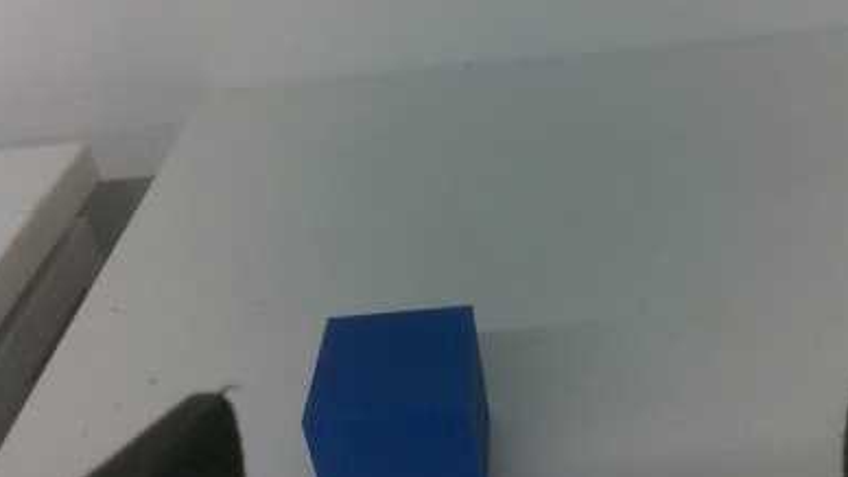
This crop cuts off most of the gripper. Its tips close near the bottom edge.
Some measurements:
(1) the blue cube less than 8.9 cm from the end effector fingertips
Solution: no
